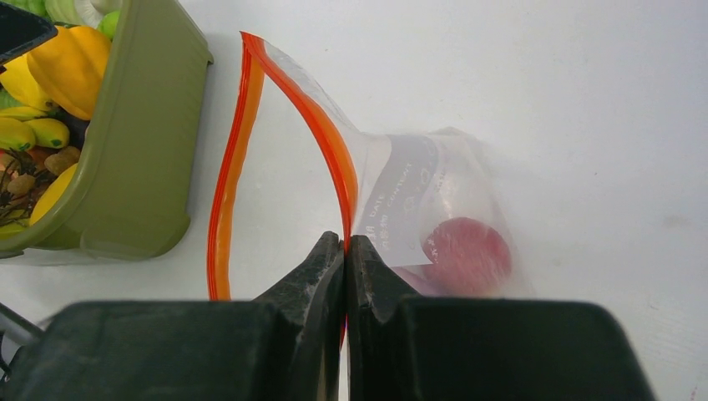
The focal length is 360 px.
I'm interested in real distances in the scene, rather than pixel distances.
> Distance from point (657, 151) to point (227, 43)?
55.3 centimetres
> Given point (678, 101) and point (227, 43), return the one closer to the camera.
point (678, 101)
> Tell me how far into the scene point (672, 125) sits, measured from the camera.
34.8 centimetres
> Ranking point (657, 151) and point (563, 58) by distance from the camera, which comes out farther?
point (563, 58)
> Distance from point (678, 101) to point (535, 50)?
14.6 centimetres
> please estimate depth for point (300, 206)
42.1 centimetres
